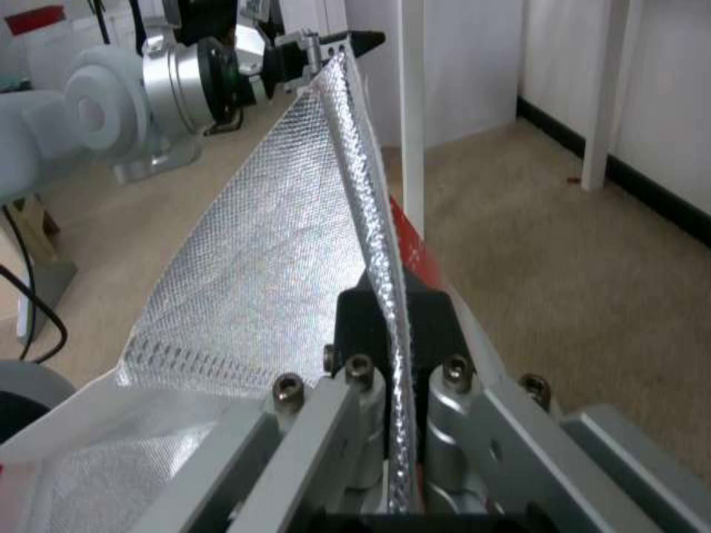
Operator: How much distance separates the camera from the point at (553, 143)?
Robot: 47.6 inches.
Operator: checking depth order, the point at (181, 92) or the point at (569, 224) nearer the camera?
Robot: The point at (181, 92), by the look of it.
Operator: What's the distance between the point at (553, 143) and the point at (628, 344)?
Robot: Approximately 27.3 inches.
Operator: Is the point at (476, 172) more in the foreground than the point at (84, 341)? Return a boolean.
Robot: False
